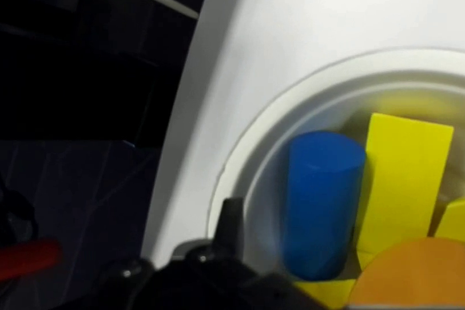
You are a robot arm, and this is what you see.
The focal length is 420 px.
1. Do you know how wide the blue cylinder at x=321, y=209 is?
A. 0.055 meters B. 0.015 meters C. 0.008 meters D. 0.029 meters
D.
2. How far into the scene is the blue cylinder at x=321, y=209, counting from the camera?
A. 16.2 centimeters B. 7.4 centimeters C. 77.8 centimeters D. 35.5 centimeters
A.
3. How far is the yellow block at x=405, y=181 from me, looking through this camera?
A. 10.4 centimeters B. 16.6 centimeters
B.
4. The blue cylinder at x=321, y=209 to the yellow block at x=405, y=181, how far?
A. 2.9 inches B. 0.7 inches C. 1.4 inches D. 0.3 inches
C.
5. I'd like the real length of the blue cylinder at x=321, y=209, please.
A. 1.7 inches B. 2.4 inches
B.
